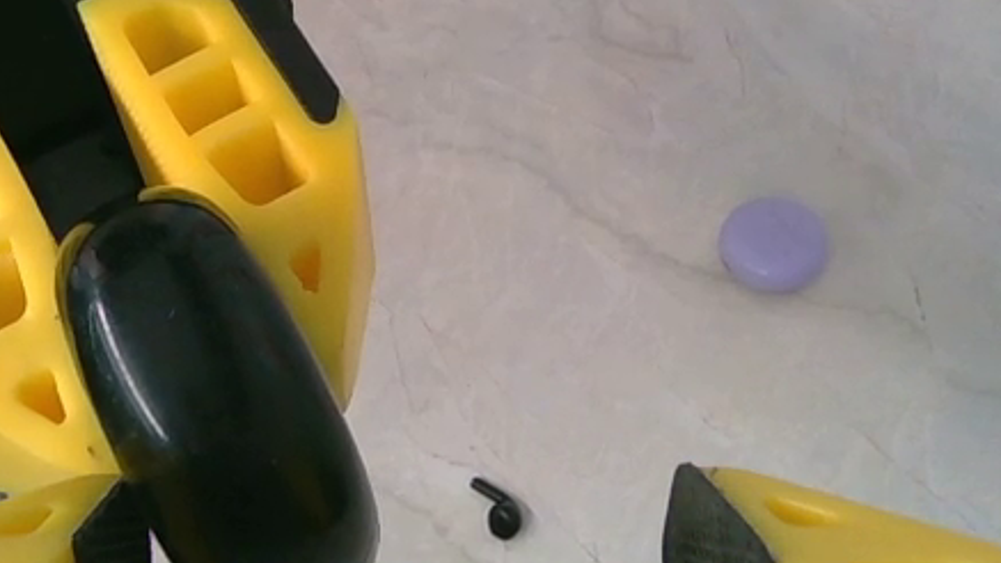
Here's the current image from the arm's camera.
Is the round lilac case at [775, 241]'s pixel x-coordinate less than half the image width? no
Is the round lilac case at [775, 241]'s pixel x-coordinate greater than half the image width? yes
